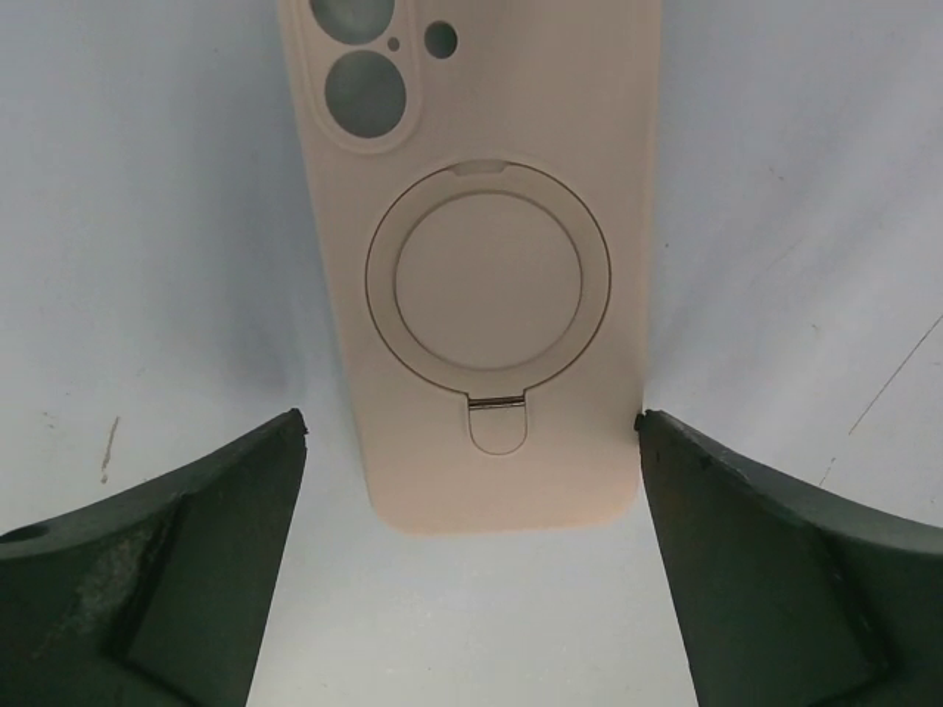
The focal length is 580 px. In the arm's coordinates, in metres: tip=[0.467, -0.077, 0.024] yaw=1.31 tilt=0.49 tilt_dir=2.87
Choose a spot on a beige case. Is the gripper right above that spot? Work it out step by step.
Beige case: at (479, 133)
Spot straight below the gripper: (469, 419)
Error right in the image ≈ 0.004 m
Error up in the image ≈ 0.071 m
Image right, in the arm's axes = (cos(yaw), sin(yaw)) = (cos(1.31), sin(1.31)) = (0.258, 0.966)
Image up, in the arm's axes = (-sin(yaw), cos(yaw)) = (-0.966, 0.258)
Move = error right × image right + error up × image up = 0.004 × (0.258, 0.966) + 0.071 × (-0.966, 0.258) = (-0.068, 0.022) m
Target = tip + move = (0.467, -0.077) + (-0.068, 0.022) = (0.399, -0.055) m
Length of the move = √((-0.068)² + 0.022²) = 0.071 m
Lined up (within 0.02 m)? 0.071 ≥ 0.02, so no
